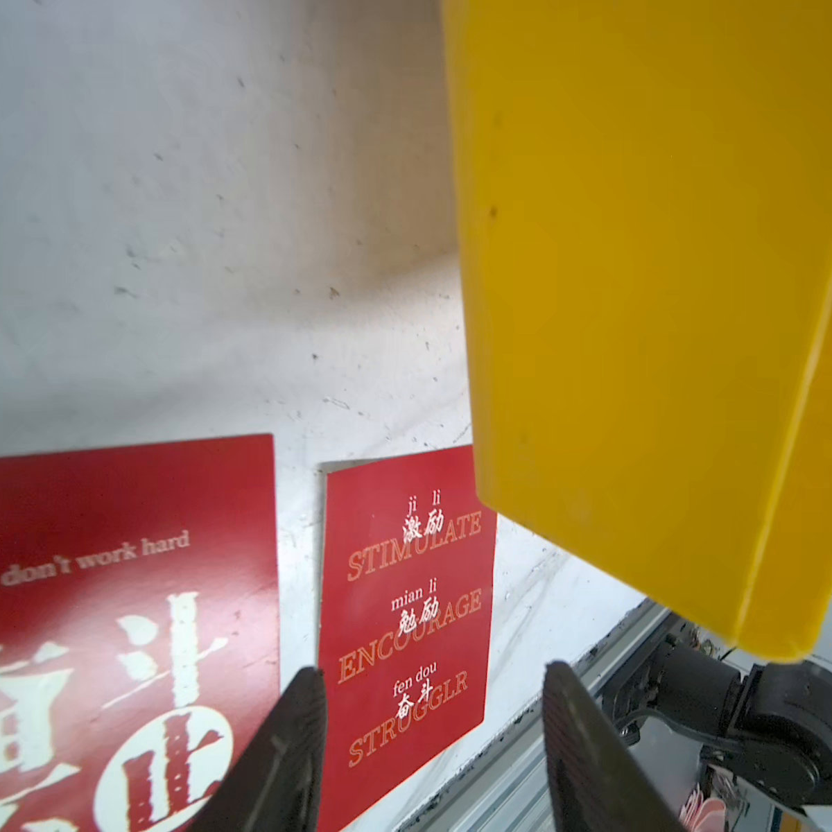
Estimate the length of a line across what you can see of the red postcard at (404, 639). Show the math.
True size ≈ 14.0 cm
Edges: (398, 783), (413, 455)
Size in the image = √((413 − 398)² + (783 − 455)²) = 328 px
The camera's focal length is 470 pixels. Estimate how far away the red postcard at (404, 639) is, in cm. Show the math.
Depth = focal length × true size / size in the image = 470 × 14.0 / 328 = 20.1 cm
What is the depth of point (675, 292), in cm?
6.3
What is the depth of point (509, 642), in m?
0.258
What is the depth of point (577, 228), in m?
0.070
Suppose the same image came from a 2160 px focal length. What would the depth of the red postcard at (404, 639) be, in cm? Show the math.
Depth = focal length × true size / size in the image = 2160 × 14.0 / 328 = 92.2 cm
